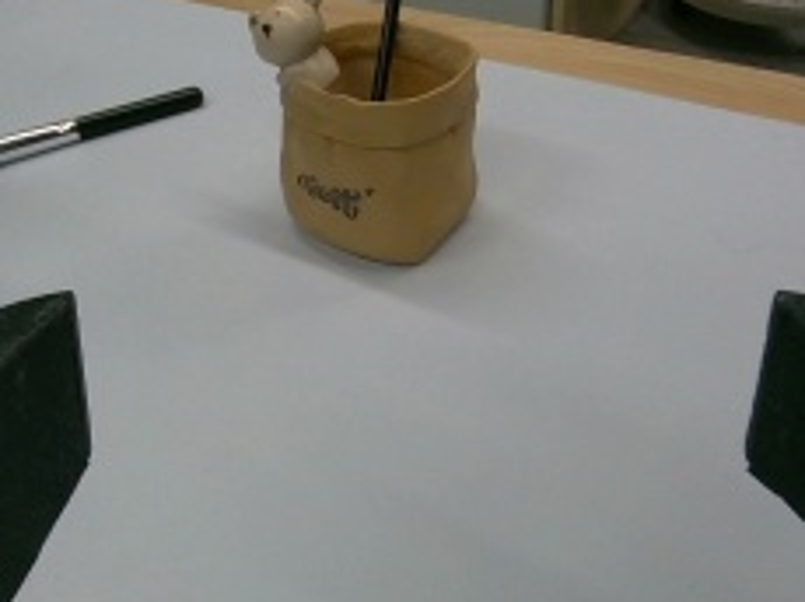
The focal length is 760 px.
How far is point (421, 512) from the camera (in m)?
0.231
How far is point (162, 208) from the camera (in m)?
0.368
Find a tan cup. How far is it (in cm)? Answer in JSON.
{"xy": [379, 155], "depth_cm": 28.2}
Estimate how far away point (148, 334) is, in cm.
30.2
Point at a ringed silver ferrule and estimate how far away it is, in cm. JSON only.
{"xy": [26, 145], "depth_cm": 41.4}
